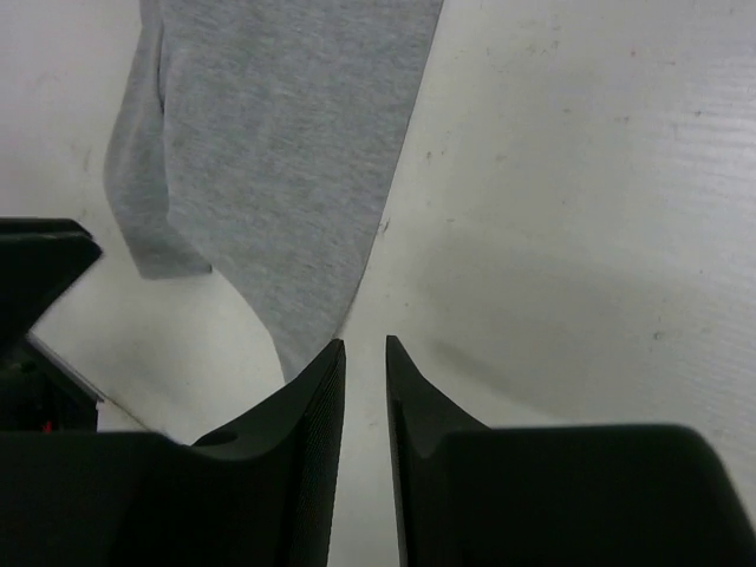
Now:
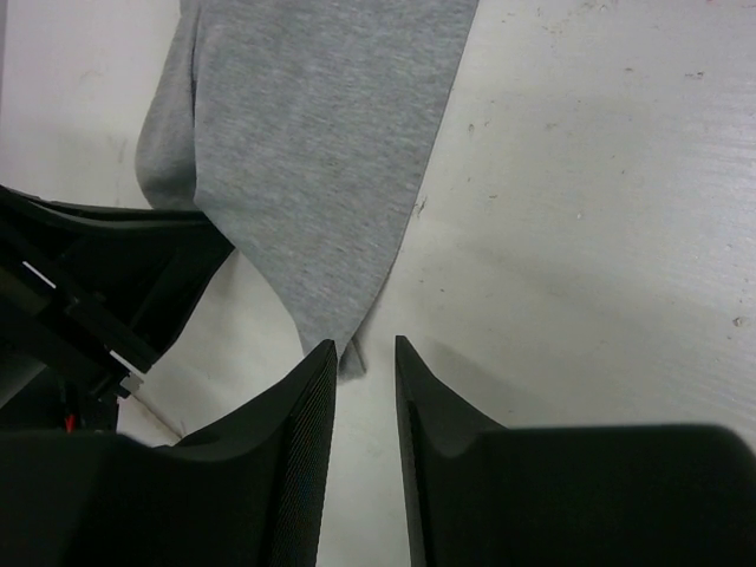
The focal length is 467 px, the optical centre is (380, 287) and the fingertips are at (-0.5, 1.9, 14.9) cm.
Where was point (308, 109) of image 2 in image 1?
[276, 131]
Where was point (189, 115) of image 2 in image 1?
[158, 136]
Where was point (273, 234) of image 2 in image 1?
[246, 252]
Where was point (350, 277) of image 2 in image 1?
[321, 292]
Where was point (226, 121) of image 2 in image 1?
[195, 143]
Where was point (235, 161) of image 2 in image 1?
[206, 182]
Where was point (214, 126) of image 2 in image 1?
[184, 149]
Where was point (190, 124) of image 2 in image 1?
[160, 145]
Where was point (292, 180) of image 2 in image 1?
[262, 200]
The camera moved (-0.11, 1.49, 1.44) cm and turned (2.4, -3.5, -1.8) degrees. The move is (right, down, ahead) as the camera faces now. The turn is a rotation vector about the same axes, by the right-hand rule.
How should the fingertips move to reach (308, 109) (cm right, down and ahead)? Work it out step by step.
Match in image 1: (276, 131)
Lens distortion: small
With the camera's turn undone = (276, 131) rotated by (-2.4, 3.5, 1.8) degrees = (311, 151)
Shift in y = 151 − 109 = 42 px
Pixels from centre = 151 − 287 = -136 px
Depth = (focal length × move down − pixels from centre × move ahead) ÷ shift = (467 × 1.49 − (-136) × 1.44) ÷ 42 = (695.83 − (-195.84)) ÷ 42 = 891.67 ÷ 42 = 21.2 cm
Right of the camera = (x − centre x) × depth ÷ focal length = (308 − 380) × 21.2 ÷ 467 = -3.3 cm
Down from the camera = (y − centre y) × depth ÷ focal length = (109 − 287) × 21.2 ÷ 467 = -8.1 cm
Offset = (right, down, depth) − fingertips = (-3.3, -8.1, 21.2) − (-0.5, 1.9, 14.9) = (-2.8, -10.0, 6.3) cm
Would closing now pinch that exact spot? no
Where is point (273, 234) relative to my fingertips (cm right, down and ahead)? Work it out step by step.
Match in image 1: (246, 252)
Lens distortion: small
With the camera's turn undone = (246, 252) rotated by (-2.4, 3.5, 1.8) degrees = (277, 268)
Shift in y = 268 − 234 = 34 px
Pixels from centre = 268 − 287 = -19 px
Depth = (focal length × move down − pixels from centre × move ahead) ÷ shift = (467 × 1.49 − (-19) × 1.44) ÷ 34 = (695.83 − (-27.36)) ÷ 34 = 723.19 ÷ 34 = 21.3 cm
Right of the camera = (x − centre x) × depth ÷ focal length = (273 − 380) × 21.3 ÷ 467 = -4.9 cm
Down from the camera = (y − centre y) × depth ÷ focal length = (234 − 287) × 21.3 ÷ 467 = -2.4 cm
Offset = (right, down, depth) − fingertips = (-4.9, -2.4, 21.3) − (-0.5, 1.9, 14.9) = (-4.4, -4.3, 6.4) cm
Would closing now pinch that exact spot? no
